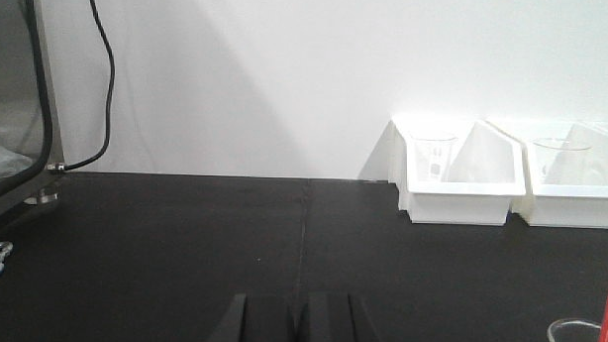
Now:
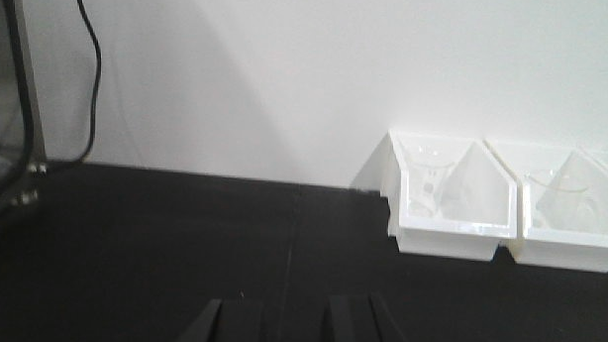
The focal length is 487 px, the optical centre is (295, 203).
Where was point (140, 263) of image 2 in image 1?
[156, 238]
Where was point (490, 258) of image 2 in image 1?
[503, 222]
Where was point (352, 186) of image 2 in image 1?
[359, 178]
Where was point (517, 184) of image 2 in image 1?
[521, 145]
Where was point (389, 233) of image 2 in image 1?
[400, 208]
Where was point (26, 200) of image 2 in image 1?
[45, 199]
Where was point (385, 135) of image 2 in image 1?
[388, 123]
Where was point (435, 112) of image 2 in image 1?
[435, 96]
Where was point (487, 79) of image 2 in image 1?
[482, 60]
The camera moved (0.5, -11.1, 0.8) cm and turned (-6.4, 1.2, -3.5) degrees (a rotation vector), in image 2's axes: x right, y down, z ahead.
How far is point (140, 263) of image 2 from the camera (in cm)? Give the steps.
In image 1: (156, 238)
Lens distortion: small
With the camera's turn undone = (156, 238) rotated by (6.4, -1.2, 3.5) degrees = (145, 175)
Disparity in y = 175 - 263 = -88 px
Pixels from centre = 175 - 203 = -28 px
Depth = (focal length × move down - pixels from centre × move ahead) / disparity = (487 × (-11.1) - (-28) × 0.8) / (-88) = (-5405.7 - (-22.4)) / (-88) = -5383.3 / (-88) = 61.2 cm
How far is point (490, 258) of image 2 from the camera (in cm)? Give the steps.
In image 1: (503, 222)
Lens distortion: small
With the camera's turn undone = (503, 222) rotated by (6.4, -1.2, 3.5) degrees = (491, 180)
Disparity in y = 180 - 258 = -78 px
Pixels from centre = 180 - 203 = -23 px
Depth = (focal length × move down - pixels from centre × move ahead) / disparity = (487 × (-11.1) - (-23) × 0.8) / (-78) = (-5405.7 - (-18.4)) / (-78) = -5387.3 / (-78) = 69.1 cm
